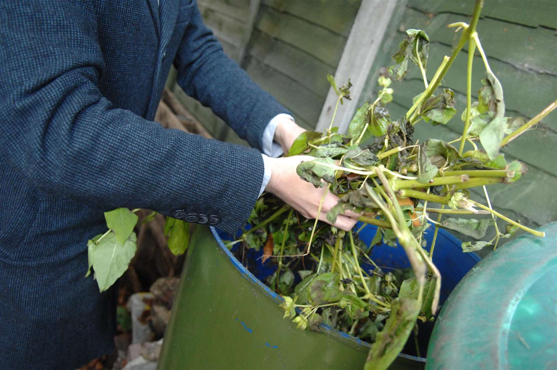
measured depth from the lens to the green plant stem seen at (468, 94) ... 93 centimetres.
